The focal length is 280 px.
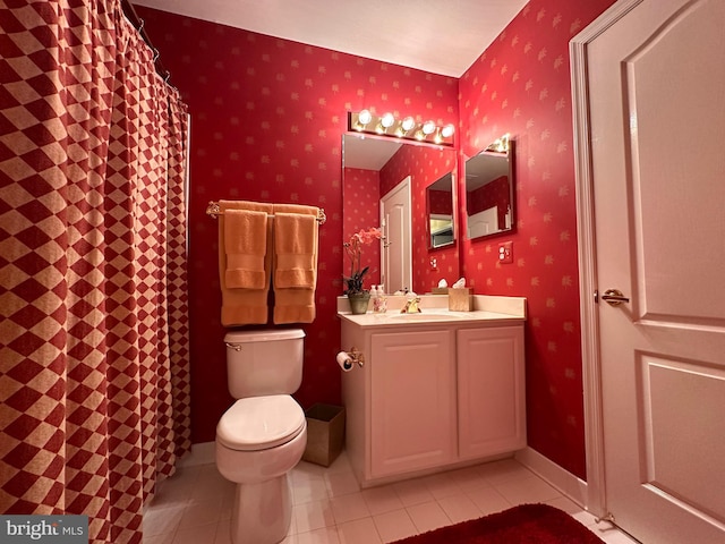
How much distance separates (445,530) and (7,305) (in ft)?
4.91

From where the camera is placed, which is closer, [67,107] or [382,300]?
[67,107]

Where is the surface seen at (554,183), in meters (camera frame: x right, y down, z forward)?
(0.91, -0.42, 1.35)

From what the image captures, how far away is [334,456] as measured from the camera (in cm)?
156

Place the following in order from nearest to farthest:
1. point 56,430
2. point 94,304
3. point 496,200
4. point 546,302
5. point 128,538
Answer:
point 56,430
point 94,304
point 128,538
point 546,302
point 496,200

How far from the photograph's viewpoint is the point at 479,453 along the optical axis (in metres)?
1.40

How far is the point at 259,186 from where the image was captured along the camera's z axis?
5.53ft

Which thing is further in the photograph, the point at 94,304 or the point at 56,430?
the point at 94,304

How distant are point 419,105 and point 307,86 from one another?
2.56ft

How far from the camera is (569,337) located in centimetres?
128

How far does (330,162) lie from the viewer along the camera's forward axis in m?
1.80

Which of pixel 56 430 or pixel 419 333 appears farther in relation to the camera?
pixel 419 333

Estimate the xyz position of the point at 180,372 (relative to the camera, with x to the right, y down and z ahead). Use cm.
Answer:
(-94, 52, 148)

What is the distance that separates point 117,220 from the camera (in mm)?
982

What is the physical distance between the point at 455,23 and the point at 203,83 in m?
1.49

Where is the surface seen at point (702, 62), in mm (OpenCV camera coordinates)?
(1039, -638, 869)

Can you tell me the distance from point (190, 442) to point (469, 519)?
142 cm

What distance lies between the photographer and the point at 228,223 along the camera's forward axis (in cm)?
148

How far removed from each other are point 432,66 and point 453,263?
54.1 inches

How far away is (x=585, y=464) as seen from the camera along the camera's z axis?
3.97ft

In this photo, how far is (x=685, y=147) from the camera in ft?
2.98

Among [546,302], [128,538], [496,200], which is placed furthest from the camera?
[496,200]

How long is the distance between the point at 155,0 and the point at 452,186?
202cm
